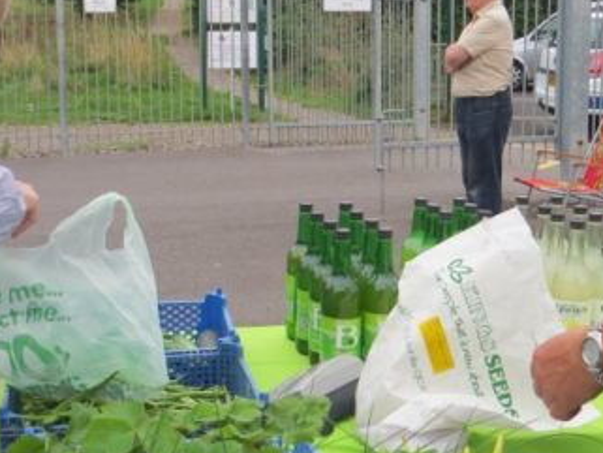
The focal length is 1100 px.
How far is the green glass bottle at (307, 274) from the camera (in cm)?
254.3
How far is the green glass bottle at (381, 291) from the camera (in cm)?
237.5
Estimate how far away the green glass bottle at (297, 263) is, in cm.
266.4
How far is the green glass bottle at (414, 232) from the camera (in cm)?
273.2
